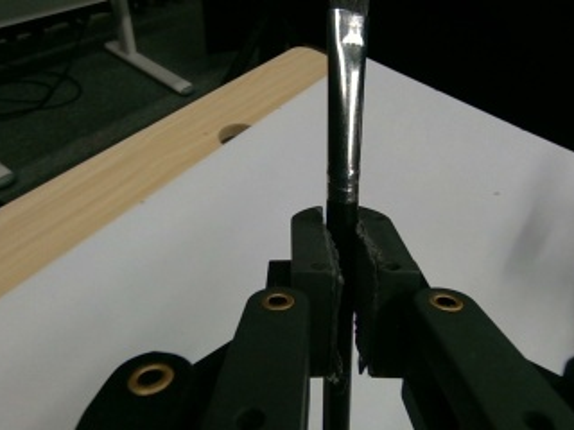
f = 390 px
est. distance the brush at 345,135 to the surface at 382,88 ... 47 cm
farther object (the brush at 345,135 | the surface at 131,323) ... The surface at 131,323
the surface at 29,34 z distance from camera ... 181 cm
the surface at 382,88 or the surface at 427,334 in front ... The surface at 427,334
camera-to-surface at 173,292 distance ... 30 cm
